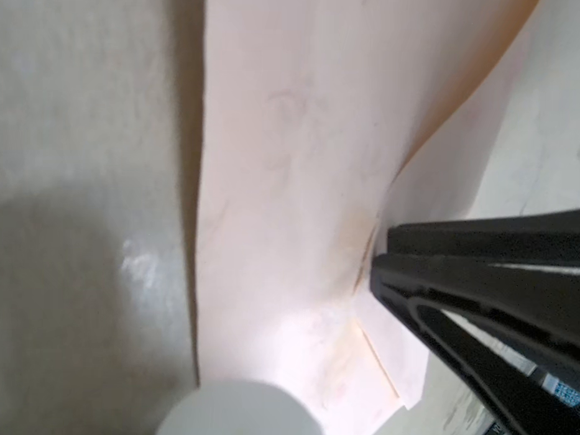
lens-to-point [317, 315] distance ... 10.9 cm
point [220, 319] distance to camera ... 8.3 cm
estimated depth of point [388, 286] ... 12.1 cm
depth offset point [554, 117] relative to point [360, 419] ... 4.4 cm
point [364, 157] depth value ... 9.9 cm
camera depth of point [230, 366] ... 9.1 cm
estimated 3D distance, point [360, 419] to point [364, 157] ... 10.0 cm
d(point [554, 117], point [388, 286]) ... 12.8 cm
